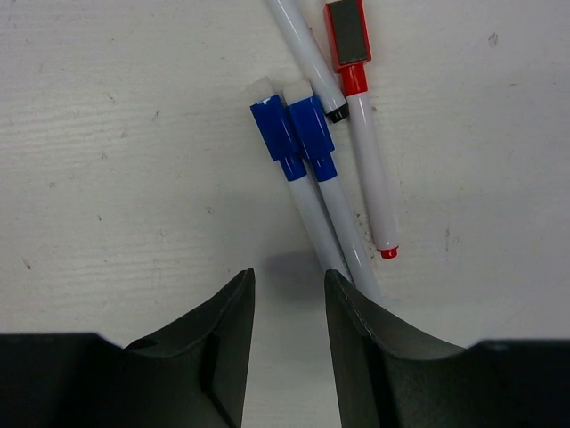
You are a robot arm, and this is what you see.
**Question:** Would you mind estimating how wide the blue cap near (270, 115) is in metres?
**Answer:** 0.012m

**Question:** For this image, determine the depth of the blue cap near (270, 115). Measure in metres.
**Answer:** 0.135m

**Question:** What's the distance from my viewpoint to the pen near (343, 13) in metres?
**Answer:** 0.127m

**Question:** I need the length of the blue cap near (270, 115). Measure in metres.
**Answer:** 0.034m

